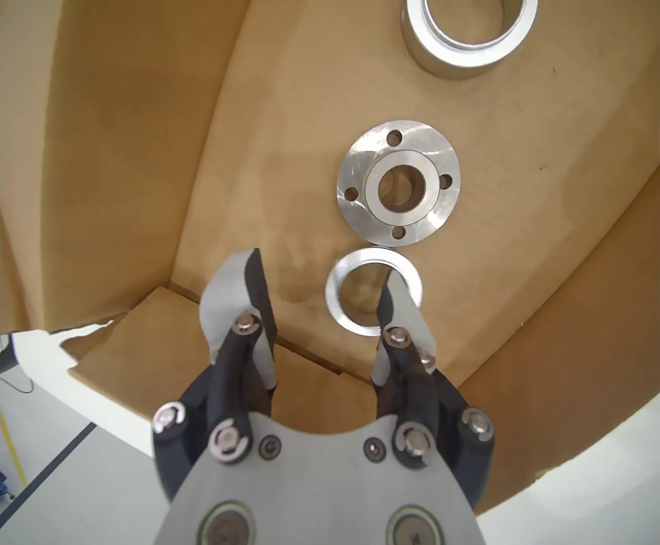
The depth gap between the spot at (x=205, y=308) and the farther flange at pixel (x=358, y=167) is 2.7 cm.
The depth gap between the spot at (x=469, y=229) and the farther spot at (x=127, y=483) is 26.4 cm.
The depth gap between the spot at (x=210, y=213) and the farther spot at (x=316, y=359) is 2.4 cm.
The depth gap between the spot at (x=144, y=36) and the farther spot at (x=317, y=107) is 3.8 cm.
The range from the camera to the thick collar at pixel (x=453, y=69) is 9.3 cm.
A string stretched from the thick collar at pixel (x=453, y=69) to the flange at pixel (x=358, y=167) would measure 5.2 cm.
